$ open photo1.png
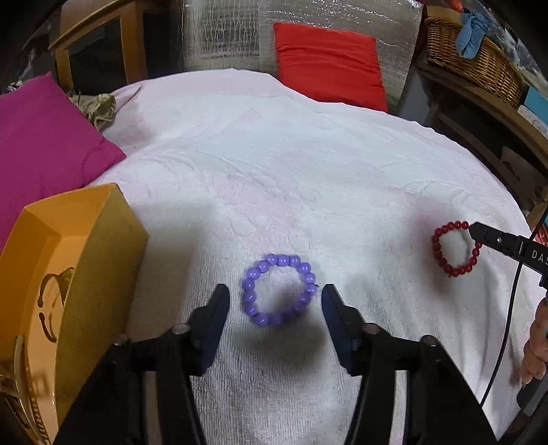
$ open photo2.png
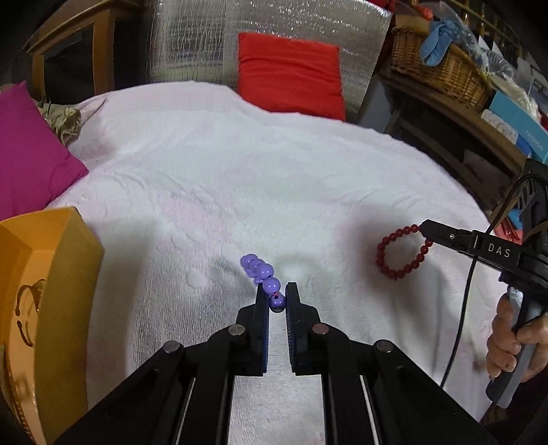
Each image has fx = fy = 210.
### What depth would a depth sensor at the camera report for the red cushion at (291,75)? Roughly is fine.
The photo places the red cushion at (291,75) at a depth of 22 inches.

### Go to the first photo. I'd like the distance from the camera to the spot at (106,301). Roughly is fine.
The camera is separated from the spot at (106,301) by 4 inches.

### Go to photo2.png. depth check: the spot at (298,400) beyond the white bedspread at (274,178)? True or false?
False

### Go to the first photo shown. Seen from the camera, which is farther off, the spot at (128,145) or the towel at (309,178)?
Of the pair the spot at (128,145) and the towel at (309,178), the one farther out is the spot at (128,145).

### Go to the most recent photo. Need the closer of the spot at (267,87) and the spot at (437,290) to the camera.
Looking at the spot at (267,87) and the spot at (437,290), what sits nearer the lens is the spot at (437,290).

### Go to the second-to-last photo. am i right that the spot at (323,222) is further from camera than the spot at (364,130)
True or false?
False

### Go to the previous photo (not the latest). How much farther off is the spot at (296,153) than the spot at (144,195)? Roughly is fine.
The camera's distance to the spot at (296,153) is greater than its distance to the spot at (144,195) by 2 inches.

